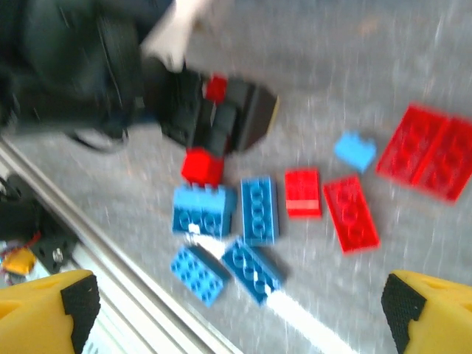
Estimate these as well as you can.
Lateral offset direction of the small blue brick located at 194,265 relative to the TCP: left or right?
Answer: left
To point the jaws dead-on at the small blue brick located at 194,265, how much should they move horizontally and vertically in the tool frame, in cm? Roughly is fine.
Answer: left 5 cm, down 15 cm
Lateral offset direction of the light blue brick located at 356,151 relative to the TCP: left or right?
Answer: right
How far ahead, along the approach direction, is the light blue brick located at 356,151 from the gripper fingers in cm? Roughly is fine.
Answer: 16 cm
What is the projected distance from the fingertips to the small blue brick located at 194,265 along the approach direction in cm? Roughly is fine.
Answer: 17 cm
